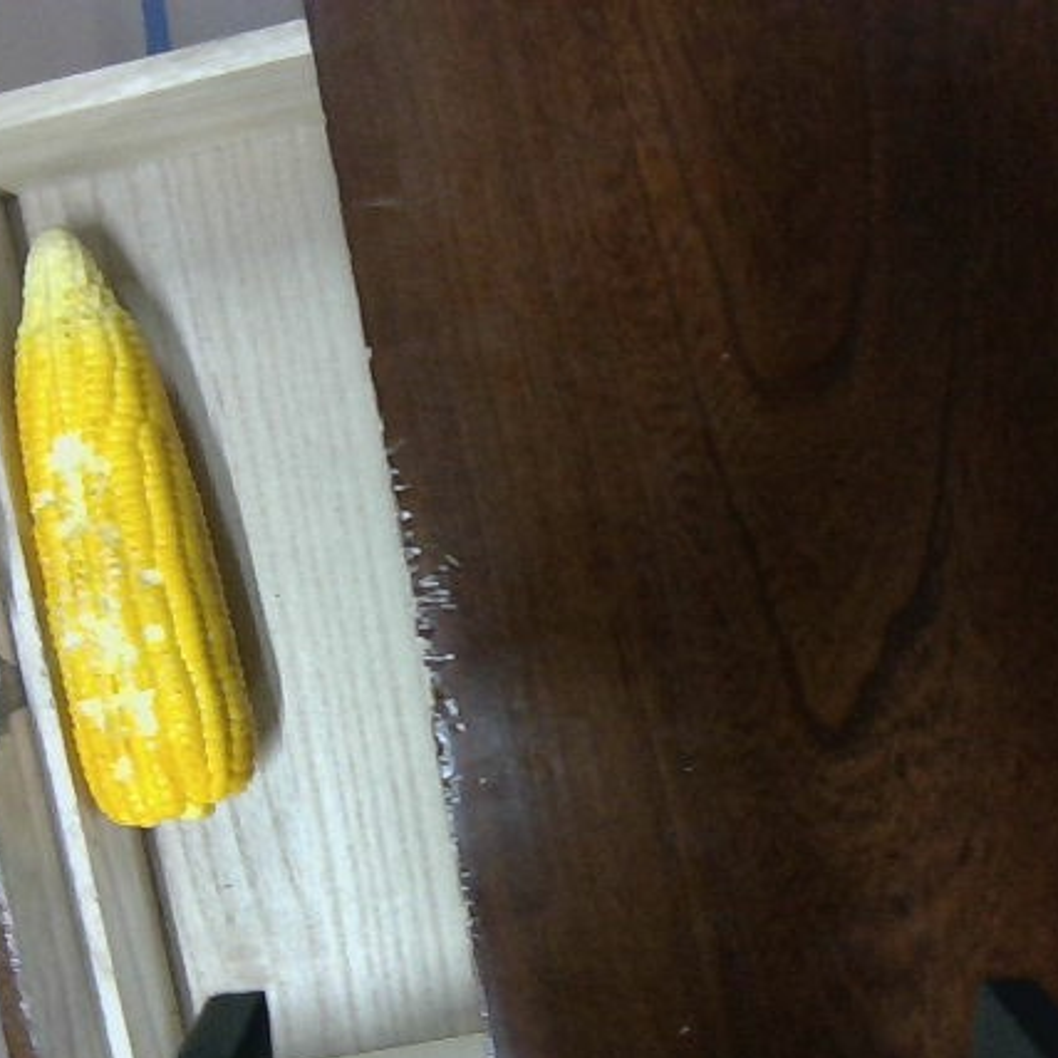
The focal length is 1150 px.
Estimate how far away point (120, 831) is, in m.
0.365
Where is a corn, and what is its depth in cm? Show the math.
Position in the image: (130, 581)
Opposite edges: (45, 234), (181, 816)
Size in pixels = sqrt((181 - 45)^2 + (816 - 234)^2) = 598 px
Physical size ≈ 17.7 cm
Distance = focal length * physical size / size in pixels = 1150 * 17.7 / 598 = 34.0 cm
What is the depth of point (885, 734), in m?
0.290
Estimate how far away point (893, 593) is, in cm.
28.8
